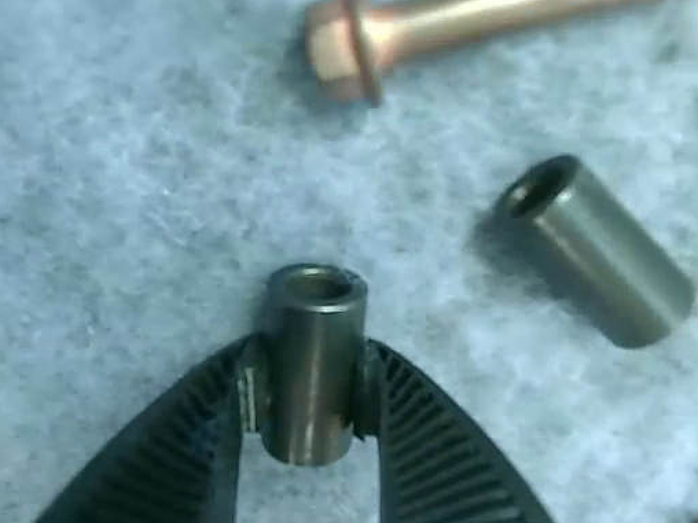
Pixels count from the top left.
what depth is the copper bolt at <506, 2> at
I need it in inches. Number only.
=> 3.5
what depth is the grey metal sleeve at <309, 358> at
I need it in inches. Number only.
=> 4.2
what depth is the point at <645, 393> at
I need it in inches. Number only.
=> 5.0
what depth is the point at <355, 176> at
I need it in inches. Number only.
=> 4.3
what depth is the point at <201, 490> at
I need it in inches. Number only.
=> 3.4
